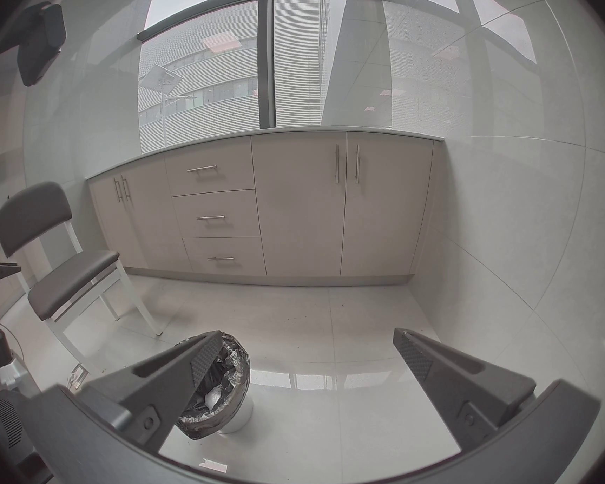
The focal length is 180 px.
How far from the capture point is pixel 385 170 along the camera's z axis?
67.4 centimetres

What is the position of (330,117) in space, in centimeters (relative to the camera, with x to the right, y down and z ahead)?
(17.7, -79.1, 101.6)

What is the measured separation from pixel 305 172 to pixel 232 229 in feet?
1.403

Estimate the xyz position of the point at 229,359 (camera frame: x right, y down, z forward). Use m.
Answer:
(-0.178, 0.286, 0.377)

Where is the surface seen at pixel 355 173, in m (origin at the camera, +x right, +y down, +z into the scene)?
(0.213, -0.275, 0.689)

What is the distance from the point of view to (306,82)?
3.016 feet

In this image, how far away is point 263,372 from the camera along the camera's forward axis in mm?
567

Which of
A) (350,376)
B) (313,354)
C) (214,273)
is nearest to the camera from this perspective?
(350,376)

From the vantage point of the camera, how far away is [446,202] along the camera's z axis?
62.0 centimetres

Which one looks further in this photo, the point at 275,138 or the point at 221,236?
the point at 221,236

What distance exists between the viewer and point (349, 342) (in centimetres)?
67.6

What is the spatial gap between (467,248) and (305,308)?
74.0 centimetres

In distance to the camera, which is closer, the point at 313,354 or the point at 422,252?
the point at 313,354

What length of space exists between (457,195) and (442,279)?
35.2 cm

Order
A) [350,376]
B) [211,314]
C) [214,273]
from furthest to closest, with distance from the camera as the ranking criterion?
[214,273], [211,314], [350,376]

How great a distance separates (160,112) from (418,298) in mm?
2174

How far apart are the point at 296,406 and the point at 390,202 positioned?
0.844 metres

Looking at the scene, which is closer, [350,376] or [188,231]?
[350,376]

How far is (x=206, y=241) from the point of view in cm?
86.3

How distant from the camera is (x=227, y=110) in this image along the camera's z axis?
1023 mm

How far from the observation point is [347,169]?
68.5 cm

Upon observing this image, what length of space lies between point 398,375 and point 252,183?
0.940 meters

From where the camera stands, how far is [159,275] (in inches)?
42.26
